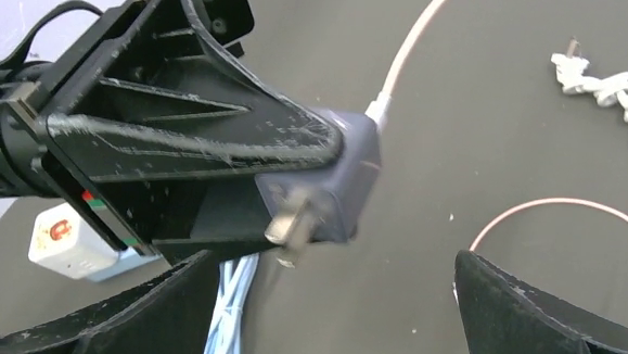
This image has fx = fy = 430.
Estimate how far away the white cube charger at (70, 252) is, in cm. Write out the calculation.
True size ≈ 7.6 cm
Edge pixels: (36, 219), (93, 274)
Size in the image = sqrt((93 - 36)^2 + (274 - 219)^2) = 79 px
Distance = focal length * true size / size in the image = 430 * 7.6 / 79 = 41.4 cm
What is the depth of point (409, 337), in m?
0.343
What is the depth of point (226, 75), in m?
0.148
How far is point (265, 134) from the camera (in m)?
0.124
